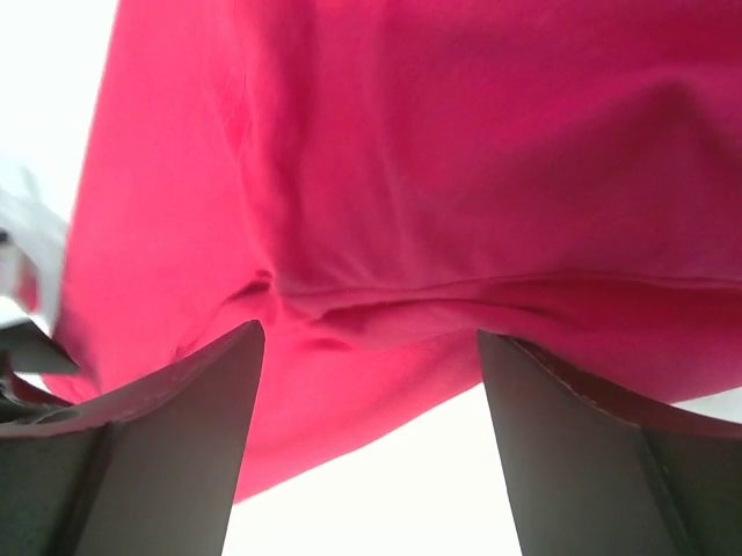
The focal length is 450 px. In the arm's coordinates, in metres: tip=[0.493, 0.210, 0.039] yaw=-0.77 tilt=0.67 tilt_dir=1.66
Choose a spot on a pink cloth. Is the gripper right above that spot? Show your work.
Pink cloth: at (464, 139)
Where the gripper would land: (396, 300)
Gap right in the image ≈ 0.019 m
Gap up in the image ≈ 0.056 m
Image right, in the arm's axes = (cos(yaw), sin(yaw)) = (cos(-0.77), sin(-0.77)) = (0.718, -0.696)
Image up, in the arm's axes = (-sin(yaw), cos(yaw)) = (0.696, 0.718)
Move = gap right · image right + gap up · image up = 0.019 · (0.718, -0.696) + 0.056 · (0.696, 0.718) = (0.053, 0.027) m
Target = tip + move = (0.493, 0.210) + (0.053, 0.027) = (0.546, 0.237) m
Distance to move = √(0.053² + 0.027²) = 0.059 m
Lined up (within 0.02 m)? 0.059 ≥ 0.02, so no
